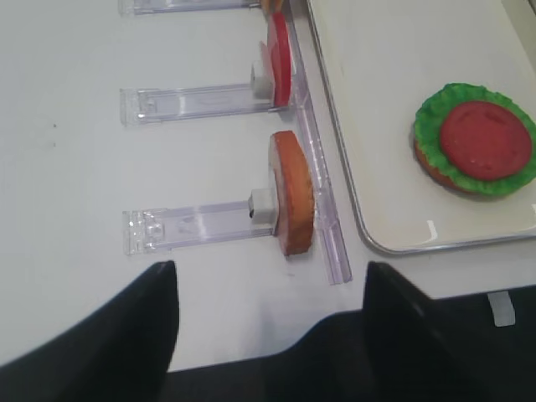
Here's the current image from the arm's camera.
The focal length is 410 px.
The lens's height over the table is 34.6 cm.
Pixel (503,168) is 3.1 cm above the table.
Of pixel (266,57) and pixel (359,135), pixel (359,135) is lower.
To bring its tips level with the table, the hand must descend 22.4 cm.
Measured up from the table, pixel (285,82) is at 5.8 cm.
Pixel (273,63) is 5.2 cm above the table.
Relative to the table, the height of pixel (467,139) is 3.0 cm.
